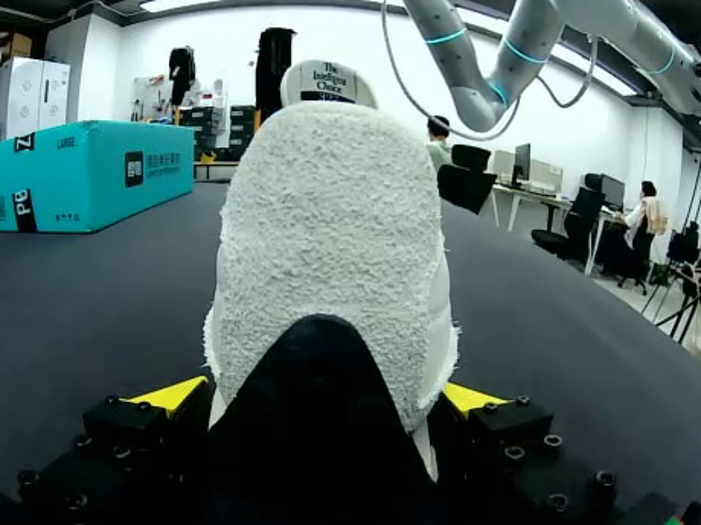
How much extra distance from the camera does point (127, 17) have compared with point (512, 330)? Tell me briefly. The gap is 2.0 m.
Verify: point (134, 160) has smaller depth from the camera than point (241, 102). (yes/no) yes
Depth reading at point (265, 19)? Tell me briefly. Roughly 2.5 m from the viewpoint.
Tell me how far into the scene point (524, 212) sits, measured from the camera. Tell me briefly. Maybe 3.2 m.
